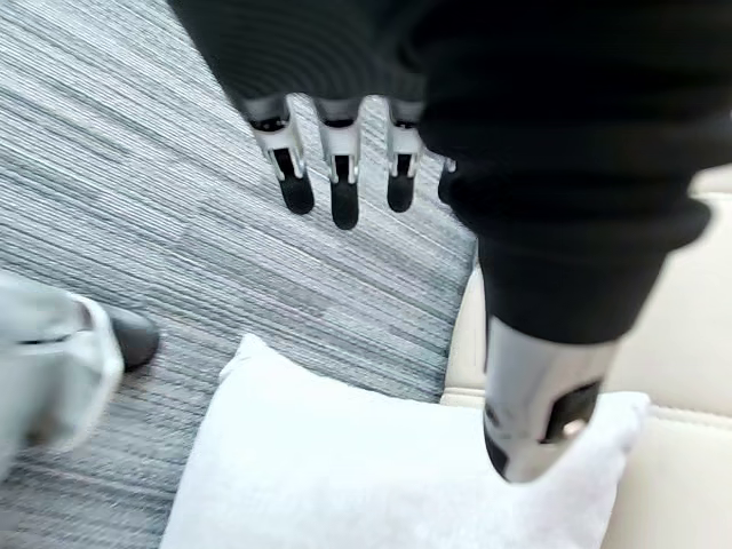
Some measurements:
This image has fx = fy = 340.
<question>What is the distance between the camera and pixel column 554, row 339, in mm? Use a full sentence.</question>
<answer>Relative to the camera, pixel column 554, row 339 sits at a depth of 67 mm.</answer>
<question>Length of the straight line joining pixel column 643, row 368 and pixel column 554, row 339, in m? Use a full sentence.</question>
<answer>The distance separating pixel column 643, row 368 and pixel column 554, row 339 is roughly 0.265 m.</answer>
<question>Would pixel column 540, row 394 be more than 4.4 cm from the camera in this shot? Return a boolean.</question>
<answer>True</answer>
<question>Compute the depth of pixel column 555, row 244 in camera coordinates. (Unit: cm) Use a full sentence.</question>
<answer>Along the camera's viewing axis, pixel column 555, row 244 is 5.7 cm out.</answer>
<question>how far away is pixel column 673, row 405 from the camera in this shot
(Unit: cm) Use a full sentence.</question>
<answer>In camera coordinates, pixel column 673, row 405 has a depth of 23.9 cm.</answer>
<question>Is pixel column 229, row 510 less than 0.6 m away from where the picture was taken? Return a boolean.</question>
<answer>True</answer>
